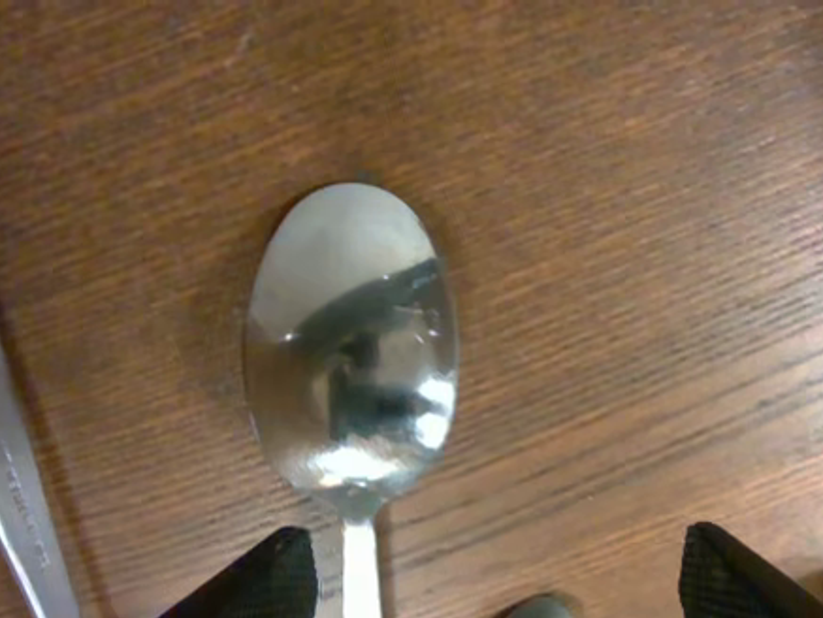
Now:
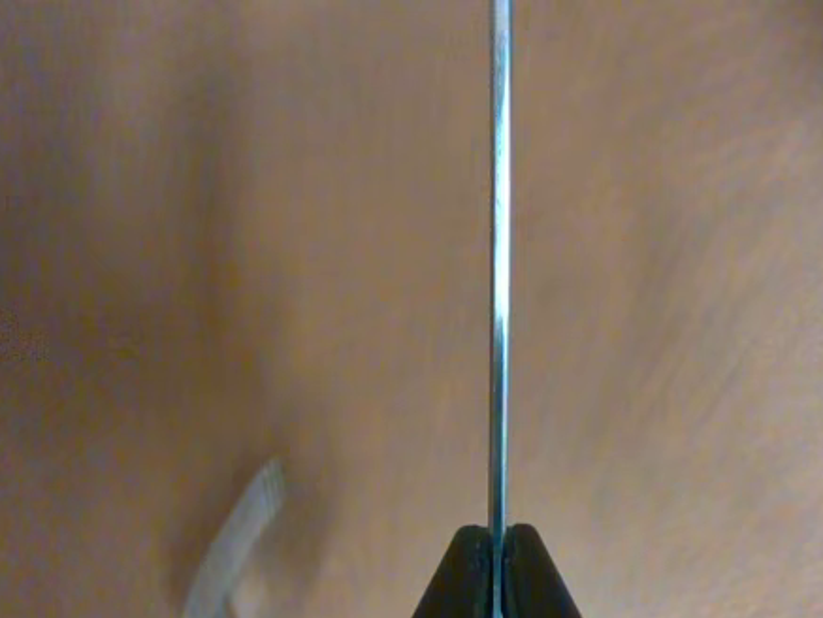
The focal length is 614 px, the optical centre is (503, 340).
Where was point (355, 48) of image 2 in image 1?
out of view
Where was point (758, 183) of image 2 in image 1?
out of view
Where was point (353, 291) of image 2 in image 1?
out of view
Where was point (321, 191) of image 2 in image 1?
out of view
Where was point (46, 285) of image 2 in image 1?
out of view
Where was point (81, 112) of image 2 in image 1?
out of view
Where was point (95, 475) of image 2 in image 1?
out of view
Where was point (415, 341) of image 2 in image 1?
out of view
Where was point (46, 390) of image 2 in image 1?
out of view
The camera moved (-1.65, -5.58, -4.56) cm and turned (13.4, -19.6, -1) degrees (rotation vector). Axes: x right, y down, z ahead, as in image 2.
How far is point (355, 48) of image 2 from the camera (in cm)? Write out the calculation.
Same point in image 1: out of view, so can't triangulate
Depth ≈ 17.9 cm
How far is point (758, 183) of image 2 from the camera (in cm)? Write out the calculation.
Same point in image 1: out of view, so can't triangulate
Depth ≈ 15.9 cm
